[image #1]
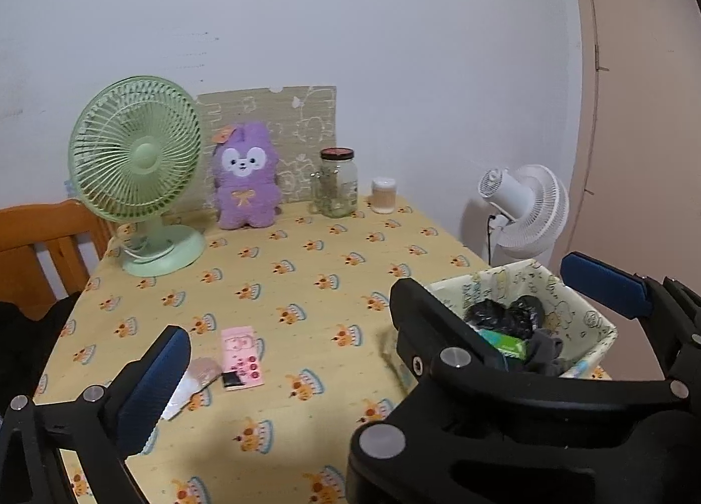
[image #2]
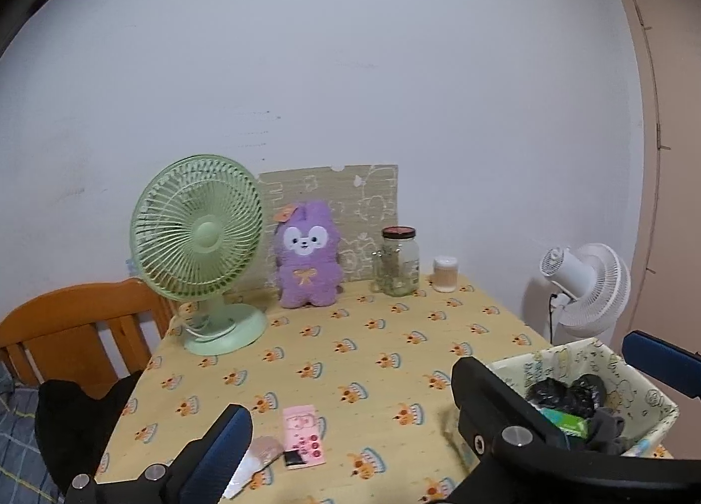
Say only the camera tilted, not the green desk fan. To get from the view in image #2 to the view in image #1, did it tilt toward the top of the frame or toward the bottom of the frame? Toward the bottom of the frame.
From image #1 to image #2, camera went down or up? Up.
